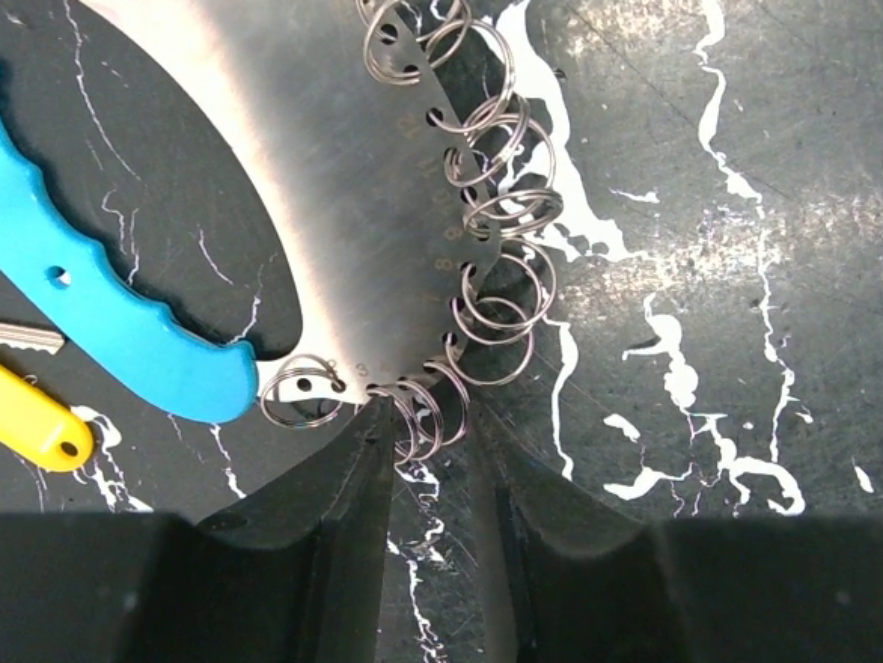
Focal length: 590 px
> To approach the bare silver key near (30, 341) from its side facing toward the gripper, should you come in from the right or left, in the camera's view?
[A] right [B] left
[A]
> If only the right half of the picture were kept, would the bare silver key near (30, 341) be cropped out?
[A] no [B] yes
[B]
